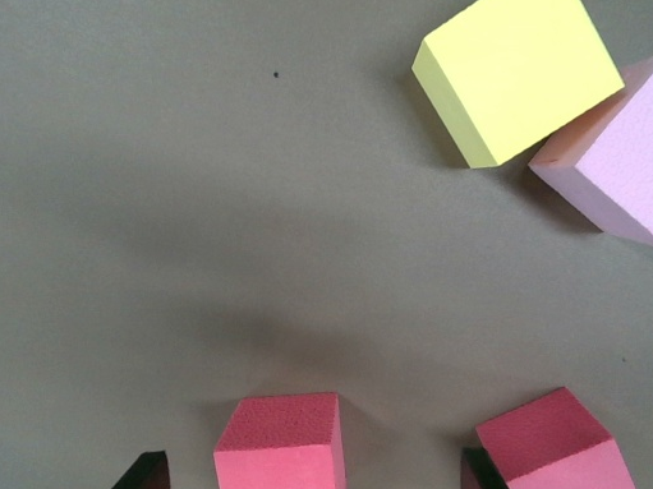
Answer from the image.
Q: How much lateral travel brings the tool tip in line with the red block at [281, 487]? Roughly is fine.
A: 22mm left
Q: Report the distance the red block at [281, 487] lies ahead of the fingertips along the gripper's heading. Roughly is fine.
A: 78mm
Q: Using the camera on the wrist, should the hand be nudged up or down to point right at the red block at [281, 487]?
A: down
